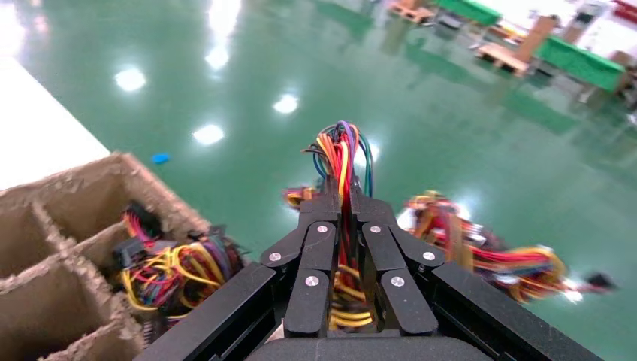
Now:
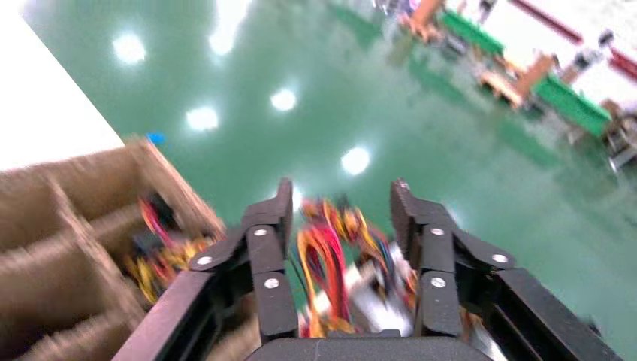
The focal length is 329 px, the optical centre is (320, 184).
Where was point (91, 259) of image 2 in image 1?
[79, 276]
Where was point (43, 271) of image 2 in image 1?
[33, 292]
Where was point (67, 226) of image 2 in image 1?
[51, 245]
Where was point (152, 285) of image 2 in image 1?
[138, 295]
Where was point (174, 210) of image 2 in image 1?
[157, 216]
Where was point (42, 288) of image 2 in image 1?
[37, 309]
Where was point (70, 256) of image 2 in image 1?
[57, 275]
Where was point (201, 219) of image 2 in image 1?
[186, 222]
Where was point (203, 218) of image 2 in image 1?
[188, 221]
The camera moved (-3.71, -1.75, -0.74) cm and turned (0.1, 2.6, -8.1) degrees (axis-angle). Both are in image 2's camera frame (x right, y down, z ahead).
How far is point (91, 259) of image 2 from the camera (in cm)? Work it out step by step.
Same point in image 1: (79, 276)
Lens distortion: small
Corrected for the turn = (79, 276) rotated by (-0.1, -2.6, 8.1) degrees = (44, 243)
Shift in x = 44 - 91 = -47 px
Pixels from centre = 44 - 320 = -276 px
Depth = (focal length * move right - pixels from centre * move ahead) / shift = (329 * (-3.71) - (-276) * (-0.74)) / (-47) = (-1220.59 - 204.24) / (-47) = -1424.83 / (-47) = 30.3 cm
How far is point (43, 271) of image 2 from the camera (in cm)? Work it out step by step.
Same point in image 1: (33, 292)
Lens distortion: small
Corrected for the turn = (33, 292) rotated by (-0.1, -2.6, 8.1) degrees = (-8, 253)
Shift in x = -8 - 43 = -51 px
Pixels from centre = -8 - 320 = -328 px
Depth = (focal length * move right - pixels from centre * move ahead) / shift = (329 * (-3.71) - (-328) * (-0.74)) / (-51) = (-1220.59 - 242.72) / (-51) = -1463.31 / (-51) = 28.7 cm
